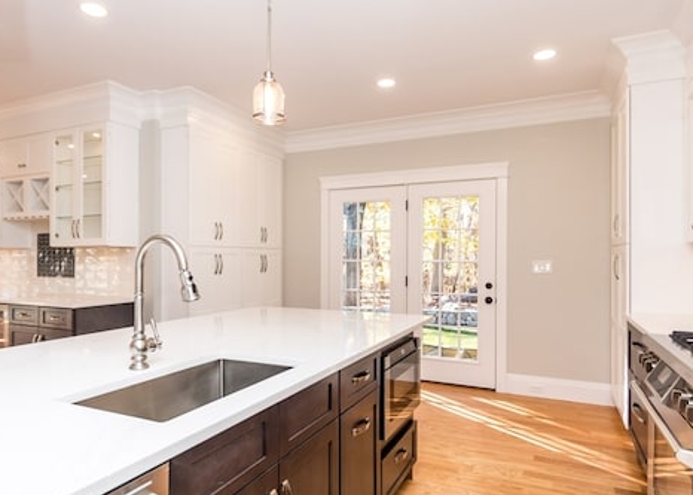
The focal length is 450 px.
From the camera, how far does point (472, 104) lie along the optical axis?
4.05 meters

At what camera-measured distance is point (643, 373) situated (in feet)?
7.30

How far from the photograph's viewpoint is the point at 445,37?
2.85 m

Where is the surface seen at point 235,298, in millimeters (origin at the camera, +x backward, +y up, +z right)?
(-4373, -482, -1057)

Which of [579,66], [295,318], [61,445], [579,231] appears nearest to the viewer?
[61,445]

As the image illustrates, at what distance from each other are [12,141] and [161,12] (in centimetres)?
276

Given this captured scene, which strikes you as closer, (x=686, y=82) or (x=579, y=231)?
(x=686, y=82)

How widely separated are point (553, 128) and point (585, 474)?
2.77 meters

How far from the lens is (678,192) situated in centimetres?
278

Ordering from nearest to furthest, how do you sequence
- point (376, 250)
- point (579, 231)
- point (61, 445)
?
point (61, 445)
point (579, 231)
point (376, 250)

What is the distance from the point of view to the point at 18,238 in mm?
4606

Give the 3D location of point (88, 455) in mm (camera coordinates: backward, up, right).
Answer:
(-822, -370, -458)

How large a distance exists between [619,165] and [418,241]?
6.11 ft

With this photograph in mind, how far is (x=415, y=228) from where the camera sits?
450cm

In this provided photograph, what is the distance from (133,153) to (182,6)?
1.85 m

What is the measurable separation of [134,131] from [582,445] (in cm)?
427

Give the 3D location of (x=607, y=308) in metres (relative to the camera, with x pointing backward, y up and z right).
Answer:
(-3.71, -0.51, 2.18)

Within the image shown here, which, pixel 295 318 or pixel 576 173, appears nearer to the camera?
pixel 295 318

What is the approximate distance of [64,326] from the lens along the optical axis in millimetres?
3494

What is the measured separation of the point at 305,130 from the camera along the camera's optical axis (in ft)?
16.1

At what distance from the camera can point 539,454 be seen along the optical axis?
112 inches

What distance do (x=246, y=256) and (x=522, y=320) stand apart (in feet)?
8.85

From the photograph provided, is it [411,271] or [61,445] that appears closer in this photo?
[61,445]
